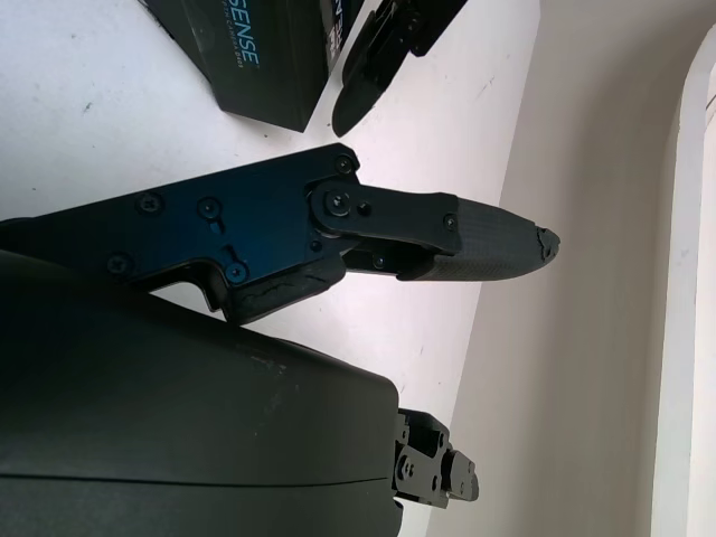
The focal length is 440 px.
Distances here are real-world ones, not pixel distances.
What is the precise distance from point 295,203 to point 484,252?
1.82 inches

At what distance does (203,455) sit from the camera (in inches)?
2.51

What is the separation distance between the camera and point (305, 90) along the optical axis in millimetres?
176

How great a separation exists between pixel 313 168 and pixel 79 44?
0.109 metres

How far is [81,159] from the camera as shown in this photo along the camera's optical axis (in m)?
0.146

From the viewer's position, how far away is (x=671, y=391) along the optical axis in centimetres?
61.3

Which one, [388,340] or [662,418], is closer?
[388,340]

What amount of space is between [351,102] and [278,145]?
0.047 meters

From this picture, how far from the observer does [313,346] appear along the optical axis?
0.297 metres

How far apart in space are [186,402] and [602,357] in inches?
32.43

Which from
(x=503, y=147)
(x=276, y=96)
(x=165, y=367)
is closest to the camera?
(x=165, y=367)

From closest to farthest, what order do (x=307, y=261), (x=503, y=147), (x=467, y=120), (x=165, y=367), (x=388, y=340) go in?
(x=165, y=367), (x=307, y=261), (x=388, y=340), (x=467, y=120), (x=503, y=147)

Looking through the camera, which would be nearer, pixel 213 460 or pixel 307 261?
pixel 213 460

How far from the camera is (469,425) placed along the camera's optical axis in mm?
742

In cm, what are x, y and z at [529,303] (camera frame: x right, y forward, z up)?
(29.9, 81.0, -6.4)

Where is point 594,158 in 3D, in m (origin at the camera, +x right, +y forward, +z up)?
(0.488, 0.939, 0.239)

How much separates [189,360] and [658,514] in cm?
71.0

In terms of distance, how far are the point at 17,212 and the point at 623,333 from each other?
0.843 metres

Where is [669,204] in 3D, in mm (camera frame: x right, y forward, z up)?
(495, 713, 107)

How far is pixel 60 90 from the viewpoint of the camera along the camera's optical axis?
0.137m

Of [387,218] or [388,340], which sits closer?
[387,218]

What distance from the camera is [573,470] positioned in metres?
0.696

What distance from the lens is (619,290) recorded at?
2.609 feet
